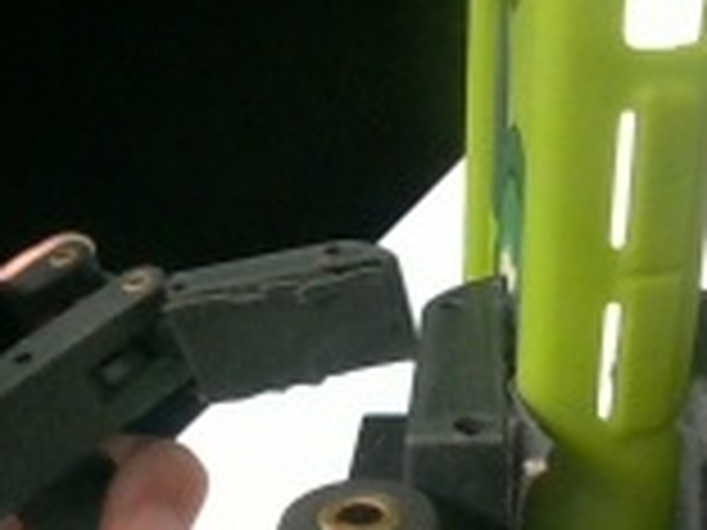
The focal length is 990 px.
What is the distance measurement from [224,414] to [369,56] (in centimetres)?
69.1

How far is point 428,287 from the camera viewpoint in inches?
16.91

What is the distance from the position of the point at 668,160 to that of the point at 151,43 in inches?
36.09

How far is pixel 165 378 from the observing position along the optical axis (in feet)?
0.58

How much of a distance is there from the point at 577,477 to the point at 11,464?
109mm

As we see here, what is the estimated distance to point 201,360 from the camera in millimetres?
174

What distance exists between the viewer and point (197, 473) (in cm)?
18.0

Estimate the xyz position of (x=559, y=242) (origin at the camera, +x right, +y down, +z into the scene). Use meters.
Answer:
(0.016, -0.002, 0.075)

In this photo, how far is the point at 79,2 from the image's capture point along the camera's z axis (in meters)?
0.91

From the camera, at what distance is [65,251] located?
0.20 metres

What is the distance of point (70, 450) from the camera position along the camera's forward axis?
167 millimetres

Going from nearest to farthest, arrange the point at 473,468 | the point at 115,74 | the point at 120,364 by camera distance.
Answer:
the point at 473,468
the point at 120,364
the point at 115,74

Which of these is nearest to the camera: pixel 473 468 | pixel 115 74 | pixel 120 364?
pixel 473 468

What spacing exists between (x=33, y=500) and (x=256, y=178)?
0.87m

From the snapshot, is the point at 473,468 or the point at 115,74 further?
the point at 115,74

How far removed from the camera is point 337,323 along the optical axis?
0.562 feet

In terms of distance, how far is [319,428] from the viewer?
1.307 feet

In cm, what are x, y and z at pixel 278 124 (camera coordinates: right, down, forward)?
(-7.2, -14.2, 103.2)

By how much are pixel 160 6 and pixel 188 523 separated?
2.702ft

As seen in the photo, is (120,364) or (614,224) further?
(120,364)

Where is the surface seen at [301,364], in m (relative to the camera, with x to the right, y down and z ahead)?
(-0.009, 0.018, 0.175)
